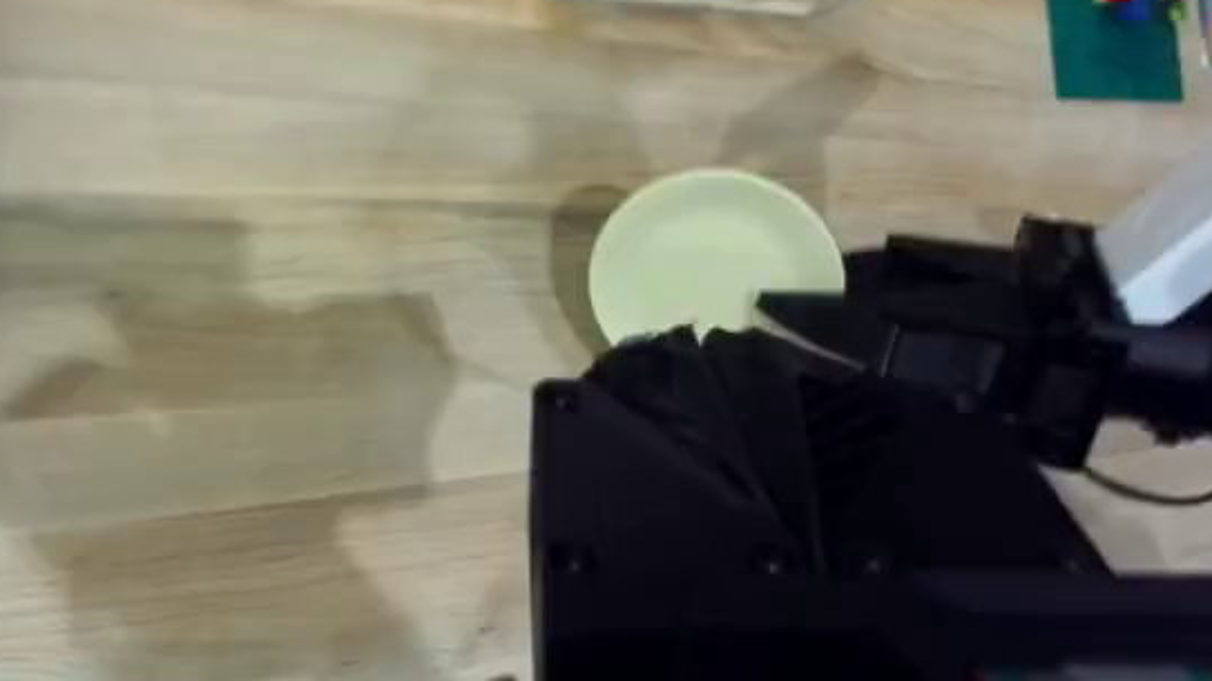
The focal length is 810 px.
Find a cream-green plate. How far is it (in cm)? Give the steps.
Location: (715, 237)
Opposite edges: (591, 264), (830, 237)
Apparent span = sqrt((830 - 591)^2 + (264 - 237)^2) = 241 px
Real span ≈ 11.4 cm
Distance = focal length * real span / apparent span = 810 * 11.4 / 241 = 38.3 cm
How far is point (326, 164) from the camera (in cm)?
38.1
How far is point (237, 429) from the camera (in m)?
0.360
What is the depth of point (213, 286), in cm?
35.9
